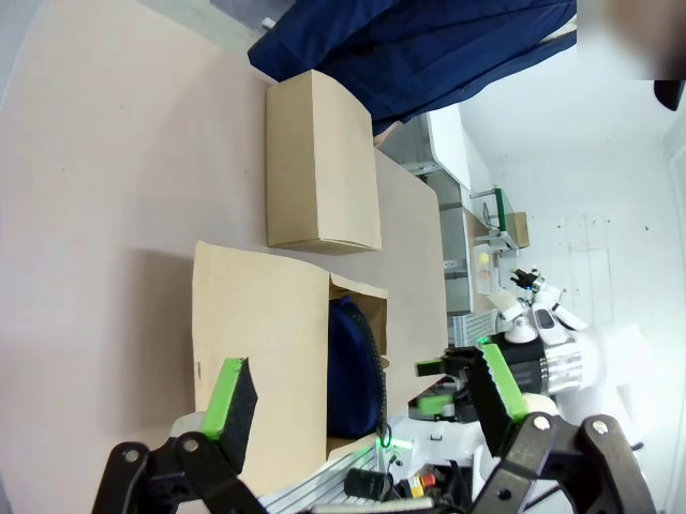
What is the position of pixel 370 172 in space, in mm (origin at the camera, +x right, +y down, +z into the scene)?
(44, -144, 611)

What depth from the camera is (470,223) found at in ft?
6.885

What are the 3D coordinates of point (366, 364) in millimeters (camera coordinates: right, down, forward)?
(33, 146, 543)

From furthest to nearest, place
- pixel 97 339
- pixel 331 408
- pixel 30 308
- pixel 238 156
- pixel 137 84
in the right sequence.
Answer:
pixel 331 408
pixel 238 156
pixel 137 84
pixel 97 339
pixel 30 308

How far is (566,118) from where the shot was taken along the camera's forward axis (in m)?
2.557

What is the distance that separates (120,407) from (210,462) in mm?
302

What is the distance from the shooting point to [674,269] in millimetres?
2442

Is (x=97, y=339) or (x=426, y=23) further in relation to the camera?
(x=426, y=23)

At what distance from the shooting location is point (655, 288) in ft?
8.286

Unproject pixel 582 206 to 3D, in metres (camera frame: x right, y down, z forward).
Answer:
(2.113, -0.499, 2.957)

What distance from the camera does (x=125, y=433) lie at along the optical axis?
0.310m

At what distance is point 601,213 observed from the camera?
285.7 cm

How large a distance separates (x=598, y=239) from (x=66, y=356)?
3.572 metres

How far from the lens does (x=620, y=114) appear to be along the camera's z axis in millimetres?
2326

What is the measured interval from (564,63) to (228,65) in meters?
2.431

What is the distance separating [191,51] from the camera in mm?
415

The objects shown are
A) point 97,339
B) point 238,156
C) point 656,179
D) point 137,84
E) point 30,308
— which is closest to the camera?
point 30,308

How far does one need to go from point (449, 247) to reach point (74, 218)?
232.0cm

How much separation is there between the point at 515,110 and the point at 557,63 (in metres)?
0.615

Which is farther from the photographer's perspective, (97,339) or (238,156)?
(238,156)

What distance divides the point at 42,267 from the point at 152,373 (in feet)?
0.502

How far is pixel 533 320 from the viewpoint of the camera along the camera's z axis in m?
0.474
